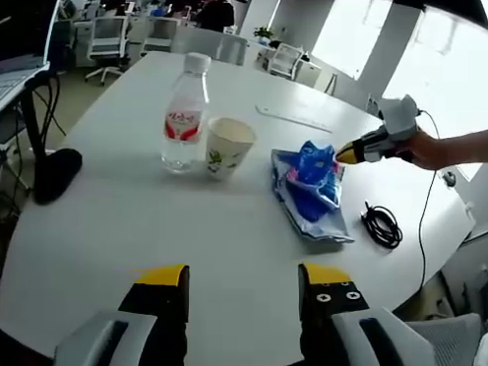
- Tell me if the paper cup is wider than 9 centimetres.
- no
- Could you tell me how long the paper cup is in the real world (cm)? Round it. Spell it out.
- nine centimetres
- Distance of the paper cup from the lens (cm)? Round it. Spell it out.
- twenty-nine centimetres
